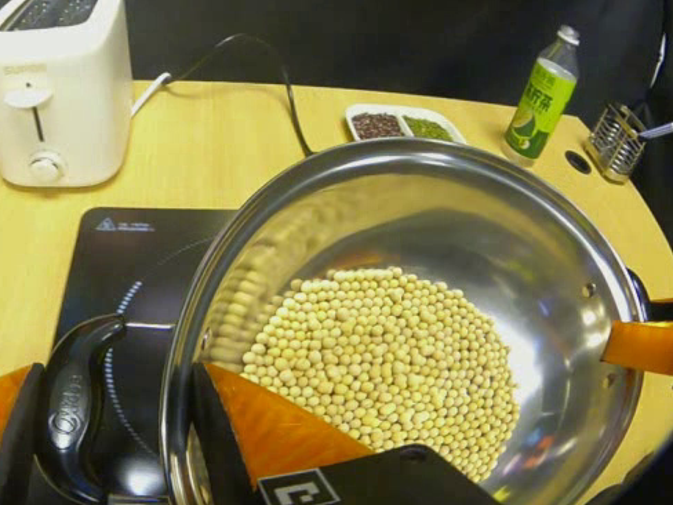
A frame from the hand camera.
Question: Depth to pixel (334, 255), please.
A) 23.4 cm
B) 37.3 cm
Answer: A

Question: Report the depth value at pixel (331, 135).
A) 141.9 cm
B) 28.8 cm
C) 49.0 cm
D) 83.4 cm
Answer: C

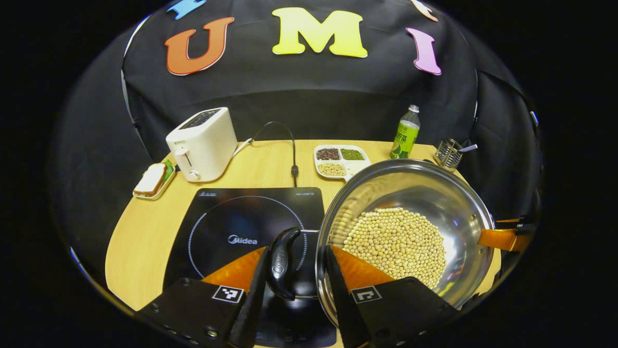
Question: Depth to pixel (329, 168), please.
A) 41.3 cm
B) 21.9 cm
C) 146.7 cm
D) 77.9 cm
Answer: A

Question: Report the depth value at pixel (202, 128).
A) 18.0 cm
B) 10.7 cm
C) 30.4 cm
Answer: C

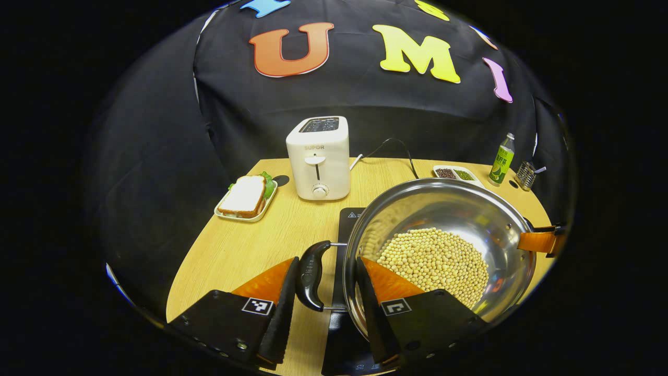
Question: Depth to pixel (273, 286), please.
A) 8.9 cm
B) 16.8 cm
C) 31.9 cm
D) 4.7 cm
Answer: A

Question: Report the depth value at pixel (321, 99).
A) 474.6 cm
B) 101.2 cm
C) 219.1 cm
D) 46.7 cm
Answer: D

